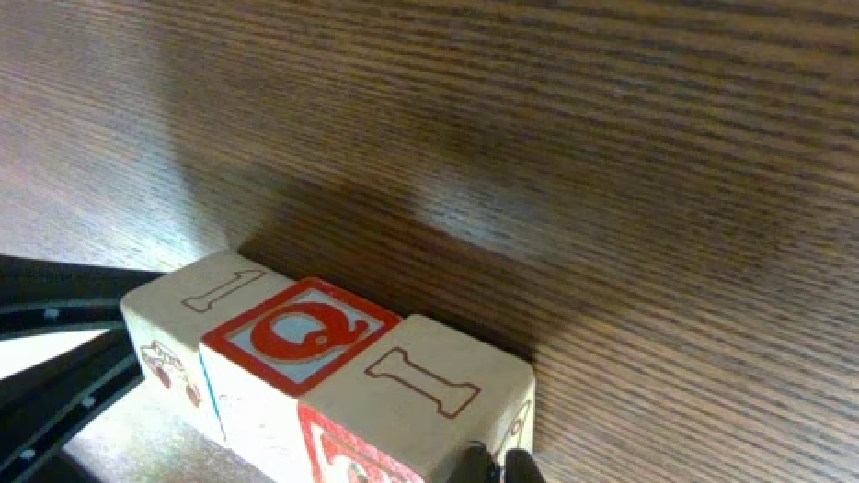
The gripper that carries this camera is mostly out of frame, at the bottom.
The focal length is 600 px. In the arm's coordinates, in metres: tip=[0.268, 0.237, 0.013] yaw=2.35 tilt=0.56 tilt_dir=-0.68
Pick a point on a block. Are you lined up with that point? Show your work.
Block: at (210, 291)
Going straight down, the gripper lands at: (549, 407)
Offset right in the image ~ -0.076 m
Offset up in the image ~ 0.007 m
Image right, in the arm's axes = (cos(yaw), sin(yaw)) = (cos(2.35), sin(2.35)) = (-0.703, 0.711)
Image up, in the arm's axes = (-sin(yaw), cos(yaw)) = (-0.711, -0.703)
Move = offset right * image right + offset up * image up = -0.076 * (-0.703, 0.711) + 0.007 * (-0.711, -0.703) = (0.048, -0.059) m
Target = tip + move = (0.268, 0.237) + (0.048, -0.059) = (0.316, 0.178) m
Distance to move = sqrt(0.048**2 + (-0.059)**2) = 0.076 m
Lined up (within 0.02 m)? 0.076 >= 0.02, so no
